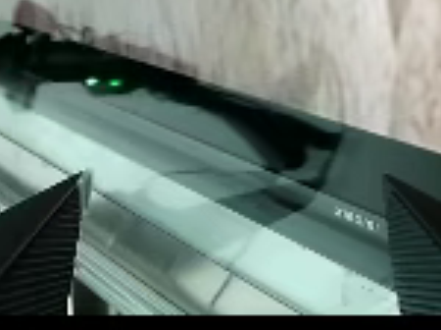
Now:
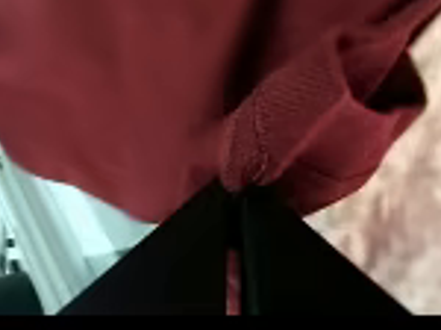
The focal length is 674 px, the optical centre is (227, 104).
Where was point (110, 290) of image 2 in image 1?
on the gripper
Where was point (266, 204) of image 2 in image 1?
on the gripper
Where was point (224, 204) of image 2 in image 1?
on the gripper
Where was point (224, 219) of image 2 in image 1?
on the gripper
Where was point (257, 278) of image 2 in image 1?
on the gripper
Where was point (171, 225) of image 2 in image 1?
on the gripper
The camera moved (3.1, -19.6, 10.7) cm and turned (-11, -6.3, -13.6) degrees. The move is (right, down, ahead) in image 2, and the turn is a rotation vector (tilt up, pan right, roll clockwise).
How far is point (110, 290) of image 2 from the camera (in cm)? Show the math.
Same point in image 1: it moves with the camera, so can't triangulate
Depth by eye ~ 10.6 cm
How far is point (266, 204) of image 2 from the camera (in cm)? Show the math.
Same point in image 1: it moves with the camera, so can't triangulate
Depth by eye ~ 14.2 cm
